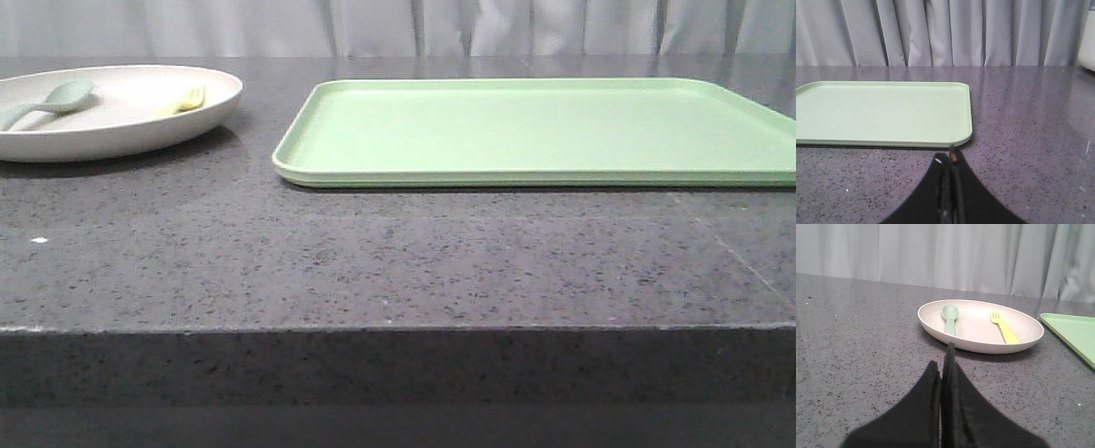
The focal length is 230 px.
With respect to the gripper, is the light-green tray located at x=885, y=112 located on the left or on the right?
left
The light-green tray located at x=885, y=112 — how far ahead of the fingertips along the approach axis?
27.8 centimetres
